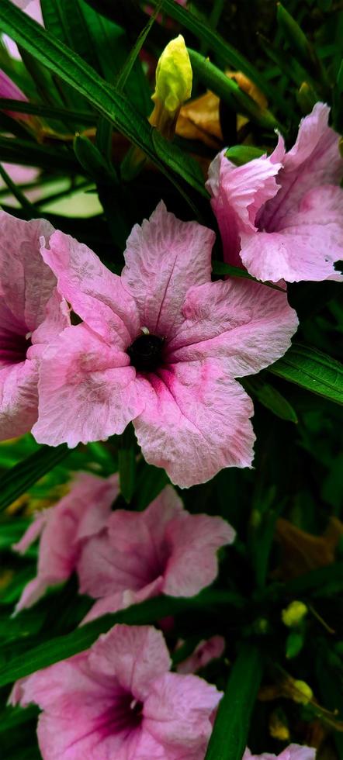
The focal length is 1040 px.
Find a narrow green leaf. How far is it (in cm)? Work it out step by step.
Pixel: (230, 91)
Edges: (188, 51), (283, 130)
Apparent size = √((283 − 188)² + (130 − 51)²) = 124 px
True size ≈ 2.7 cm
Depth = focal length × true size ÷ apparent size = 1040 × 2.7 ÷ 124 = 22.6 cm
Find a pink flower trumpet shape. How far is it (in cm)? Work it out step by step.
Pixel: (158, 349)
Edges: (128, 240), (207, 479)
Apparent size = √((207 − 128)² + (479 − 240)²) = 252 px
True size ≈ 4.8 cm
Depth = focal length × true size ÷ apparent size = 1040 × 4.8 ÷ 252 = 19.8 cm
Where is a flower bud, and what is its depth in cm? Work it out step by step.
Pixel: (171, 86)
Edges: (164, 135), (180, 34)
Apparent size = √((180 − 164)² + (135 − 34)²) = 102 px
True size ≈ 2.0 cm
Depth = focal length × true size ÷ apparent size = 1040 × 2.0 ÷ 102 = 20.4 cm
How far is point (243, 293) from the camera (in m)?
0.203
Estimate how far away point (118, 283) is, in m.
0.204
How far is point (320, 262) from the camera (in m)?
0.202
